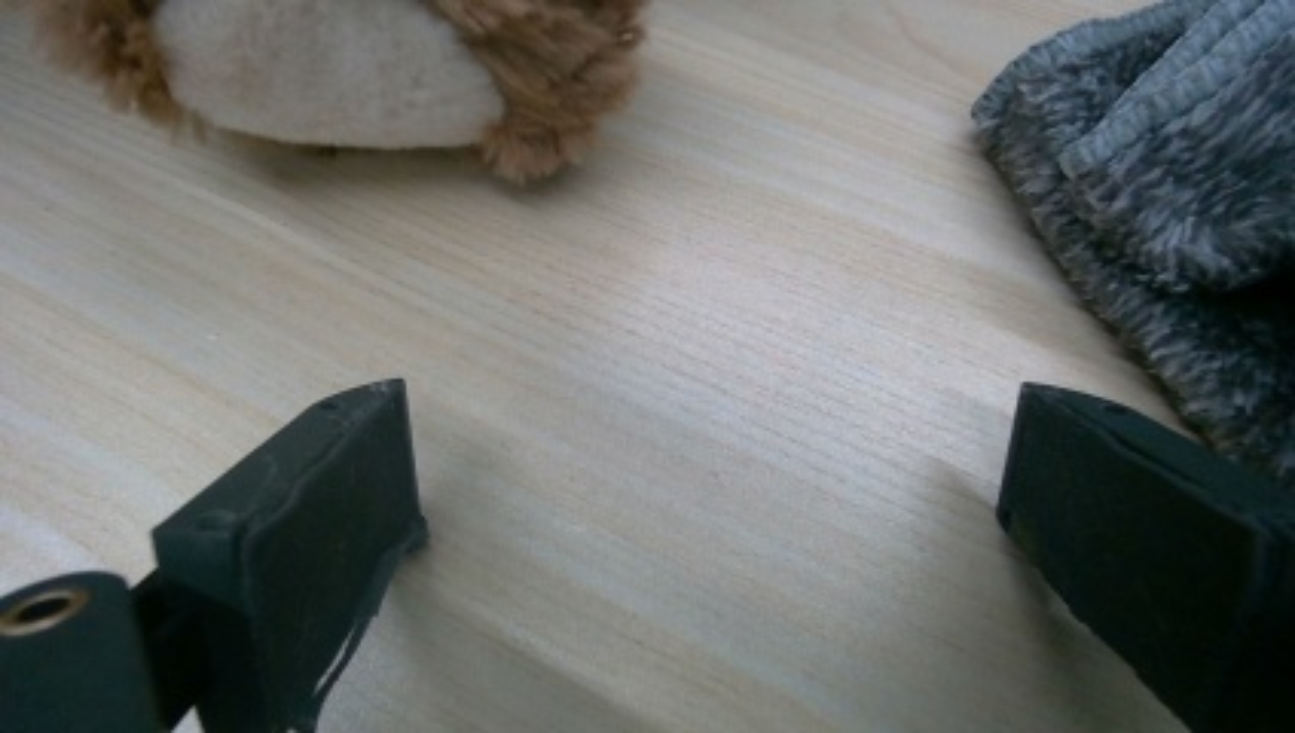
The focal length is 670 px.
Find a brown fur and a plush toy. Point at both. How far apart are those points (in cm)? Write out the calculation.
Brown fur: pixel (551, 44), depth ≈ 10.7 cm
Plush toy: pixel (493, 74), depth ≈ 11.1 cm
Offset across the image ≈ 1.1 cm
Depth offset = 11.1 − 10.7 = 0.4 cm
Straight-line distance = √(offset across the image² + depth offset²) = √(1.1² + 0.4²) = 1.2 cm
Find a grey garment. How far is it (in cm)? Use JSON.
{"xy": [1134, 117], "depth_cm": 10.2}
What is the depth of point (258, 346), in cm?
11.5
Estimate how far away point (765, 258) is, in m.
0.12
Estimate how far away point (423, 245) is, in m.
0.12
